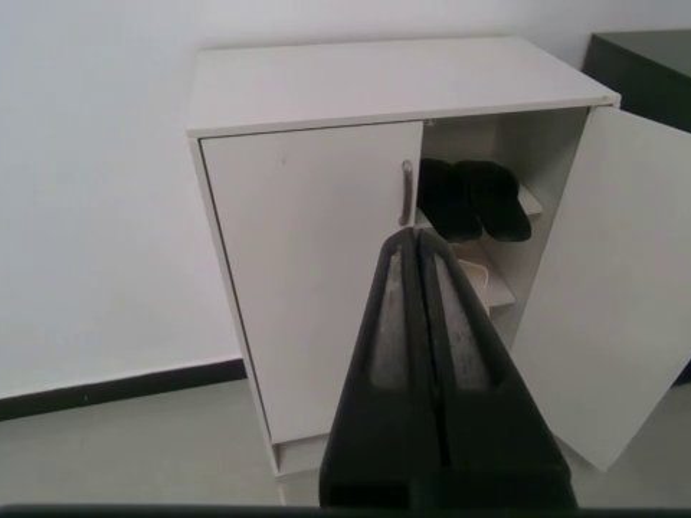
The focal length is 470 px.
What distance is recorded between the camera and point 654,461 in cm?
95.6

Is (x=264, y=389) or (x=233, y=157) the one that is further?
(x=264, y=389)

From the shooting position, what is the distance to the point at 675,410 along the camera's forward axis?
1.032m

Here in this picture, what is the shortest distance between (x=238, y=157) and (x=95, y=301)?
567 mm

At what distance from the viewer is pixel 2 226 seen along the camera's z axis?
76.3 centimetres

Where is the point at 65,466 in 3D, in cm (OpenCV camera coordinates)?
(-55.0, 41.0, 95.6)

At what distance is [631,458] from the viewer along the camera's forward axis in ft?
3.133

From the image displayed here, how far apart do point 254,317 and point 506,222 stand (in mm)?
367

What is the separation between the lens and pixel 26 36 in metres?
0.617

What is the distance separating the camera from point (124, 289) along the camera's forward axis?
0.878 metres

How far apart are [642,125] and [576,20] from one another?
1.043 ft

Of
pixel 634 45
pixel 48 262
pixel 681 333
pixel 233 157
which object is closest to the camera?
pixel 233 157

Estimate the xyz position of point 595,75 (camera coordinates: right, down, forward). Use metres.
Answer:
(0.404, -0.298, 0.739)

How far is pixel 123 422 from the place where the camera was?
1.014 meters

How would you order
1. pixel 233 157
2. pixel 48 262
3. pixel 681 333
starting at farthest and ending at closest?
pixel 48 262 → pixel 681 333 → pixel 233 157

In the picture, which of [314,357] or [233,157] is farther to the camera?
[314,357]

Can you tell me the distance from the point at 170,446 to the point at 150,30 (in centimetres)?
76.8

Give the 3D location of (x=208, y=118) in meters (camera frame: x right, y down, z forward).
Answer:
(-0.130, -0.134, 0.460)

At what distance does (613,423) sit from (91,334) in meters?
0.937

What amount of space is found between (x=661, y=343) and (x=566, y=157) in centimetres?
27.5

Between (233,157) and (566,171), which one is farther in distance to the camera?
(566,171)

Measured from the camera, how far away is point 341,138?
484 millimetres

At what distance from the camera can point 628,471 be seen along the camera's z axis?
0.941 metres
